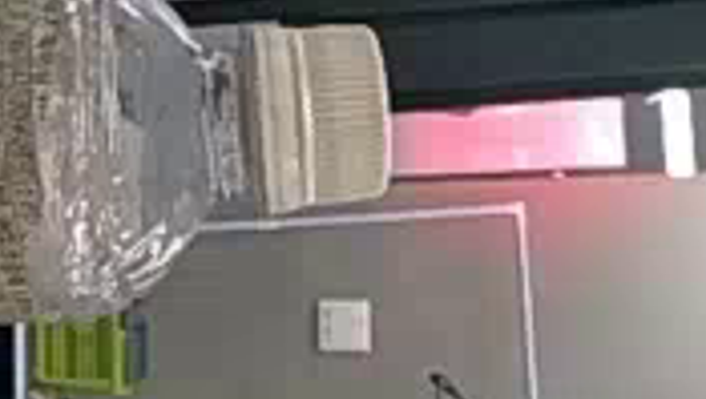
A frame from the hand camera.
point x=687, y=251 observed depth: 2.17 metres
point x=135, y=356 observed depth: 2.15 metres
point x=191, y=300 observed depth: 2.20 metres
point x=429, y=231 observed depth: 2.19 metres
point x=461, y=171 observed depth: 2.22 metres
